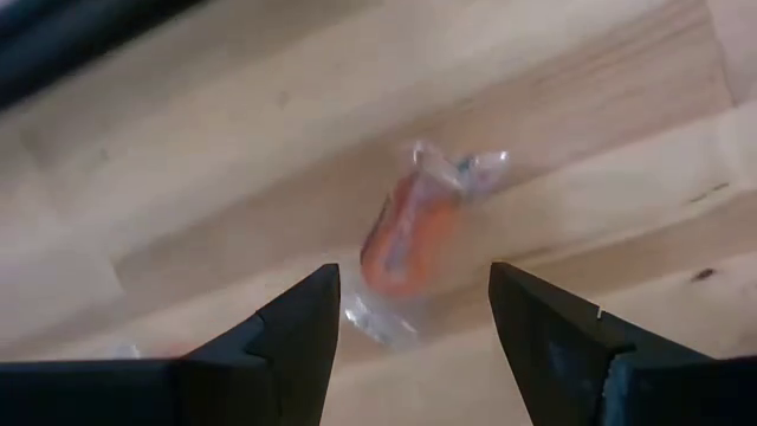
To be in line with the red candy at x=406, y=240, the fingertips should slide 3mm left.
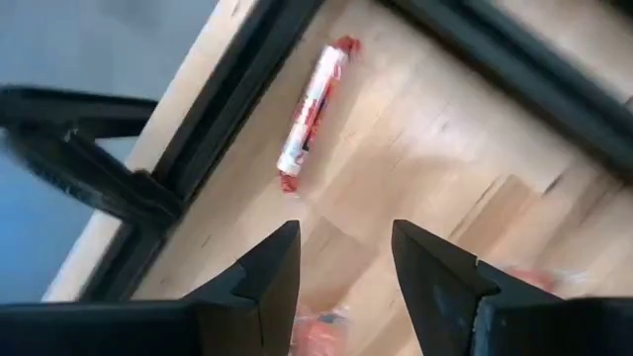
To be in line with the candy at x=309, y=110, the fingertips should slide 17mm left.
